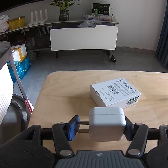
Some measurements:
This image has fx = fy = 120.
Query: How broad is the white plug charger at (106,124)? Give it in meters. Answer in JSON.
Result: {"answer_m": 0.038}
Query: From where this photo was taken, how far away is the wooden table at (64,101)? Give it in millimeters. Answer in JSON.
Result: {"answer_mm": 225}
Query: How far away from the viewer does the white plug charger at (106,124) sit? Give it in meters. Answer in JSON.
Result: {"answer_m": 0.113}
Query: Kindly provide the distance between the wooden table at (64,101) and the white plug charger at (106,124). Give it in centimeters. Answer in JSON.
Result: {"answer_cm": 13.8}
